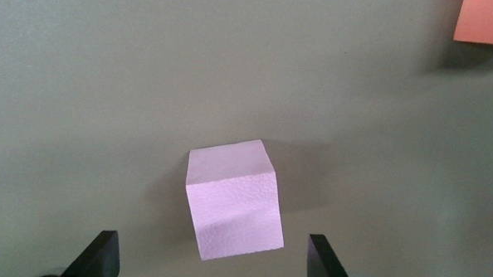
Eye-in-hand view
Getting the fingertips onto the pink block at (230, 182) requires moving 0.01m right, 0.02m up and 0.04m forward.
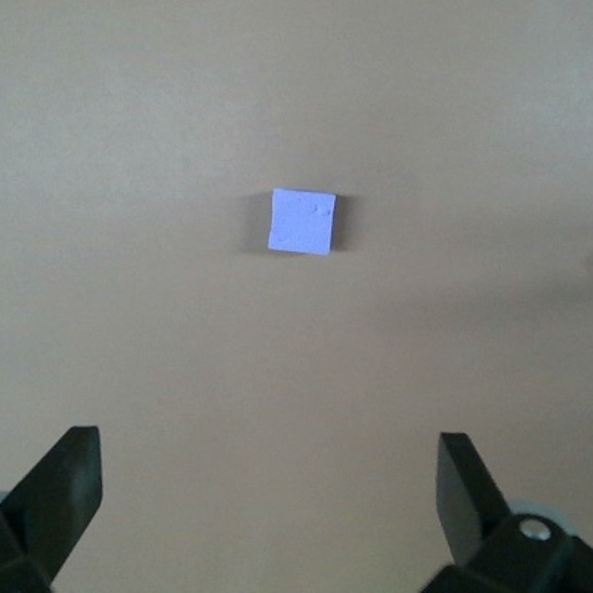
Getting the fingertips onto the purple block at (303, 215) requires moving 0.01m right, 0.06m up and 0.40m forward.
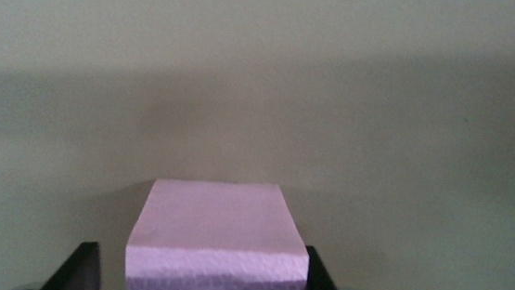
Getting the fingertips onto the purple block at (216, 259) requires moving 0.01m right, 0.03m up and 0.05m back.
